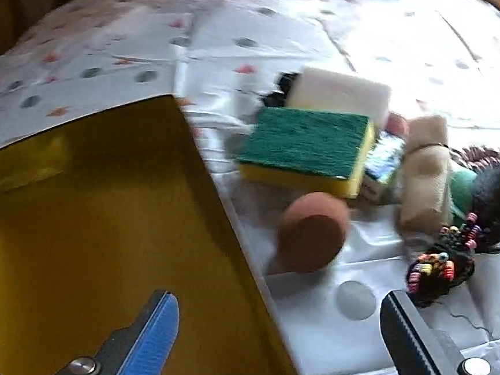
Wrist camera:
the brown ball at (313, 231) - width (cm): 4.8
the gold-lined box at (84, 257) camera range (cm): 25.2
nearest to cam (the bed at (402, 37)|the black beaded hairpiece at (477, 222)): black beaded hairpiece
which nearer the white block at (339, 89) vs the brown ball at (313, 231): brown ball
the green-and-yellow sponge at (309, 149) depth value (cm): 28.1
